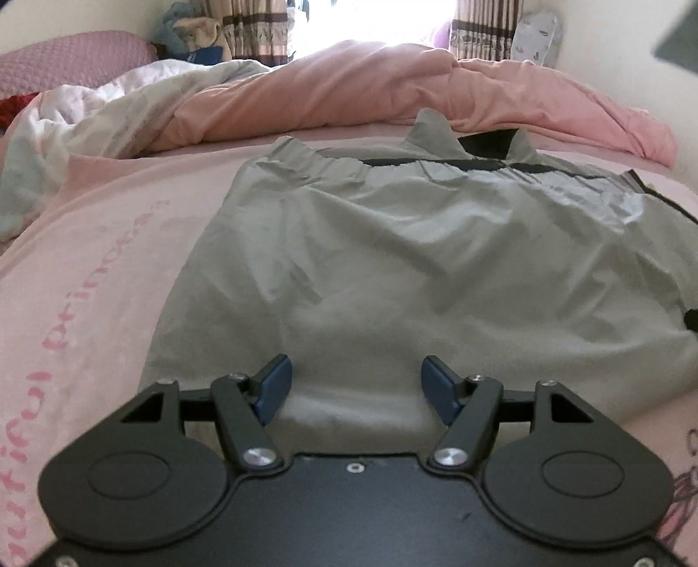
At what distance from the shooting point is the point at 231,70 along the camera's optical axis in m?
0.570

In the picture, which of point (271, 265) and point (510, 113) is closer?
point (271, 265)

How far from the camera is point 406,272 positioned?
19.2cm

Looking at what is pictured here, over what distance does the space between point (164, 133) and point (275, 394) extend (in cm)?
58.8

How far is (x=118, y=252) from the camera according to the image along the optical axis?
0.241m

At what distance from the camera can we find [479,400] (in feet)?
0.275

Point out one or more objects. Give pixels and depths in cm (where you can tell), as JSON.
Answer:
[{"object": "grey garment", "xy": [414, 262], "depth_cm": 19.6}, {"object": "pink bed sheet", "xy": [100, 271], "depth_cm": 22.2}, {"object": "purple pillow", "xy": [66, 66]}, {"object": "crumpled pink duvet", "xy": [349, 87], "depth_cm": 49.4}, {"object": "white-grey blanket", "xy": [87, 122]}]

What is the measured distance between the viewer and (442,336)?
0.164 metres

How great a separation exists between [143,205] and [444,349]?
1.149ft

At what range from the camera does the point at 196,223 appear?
10.82 inches

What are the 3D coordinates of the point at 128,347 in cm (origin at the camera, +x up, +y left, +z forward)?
(-4.1, 14.5, 16.7)

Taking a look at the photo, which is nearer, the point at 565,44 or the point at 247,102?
the point at 247,102

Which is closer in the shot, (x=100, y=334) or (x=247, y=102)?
(x=100, y=334)

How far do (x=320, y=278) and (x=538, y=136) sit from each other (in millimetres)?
617

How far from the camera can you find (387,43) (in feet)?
1.698

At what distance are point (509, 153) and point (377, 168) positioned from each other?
0.213m

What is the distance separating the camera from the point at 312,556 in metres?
0.035

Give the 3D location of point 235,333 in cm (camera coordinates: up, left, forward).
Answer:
(-2.5, 6.1, 15.6)
